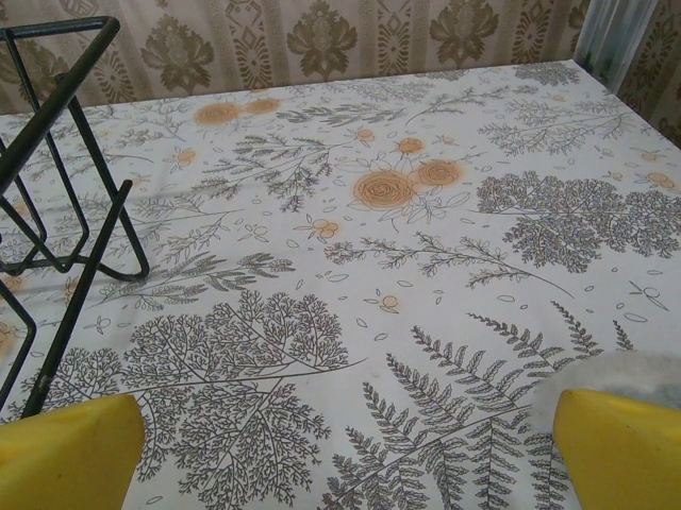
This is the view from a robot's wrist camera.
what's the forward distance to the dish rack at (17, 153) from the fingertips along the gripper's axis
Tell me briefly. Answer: Around 0.041 meters forward.
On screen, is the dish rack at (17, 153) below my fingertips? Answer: No.
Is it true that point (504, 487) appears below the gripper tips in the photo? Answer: Yes.
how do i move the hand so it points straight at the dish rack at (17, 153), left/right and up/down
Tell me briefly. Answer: Just 0.087 meters left and 0.050 meters up.
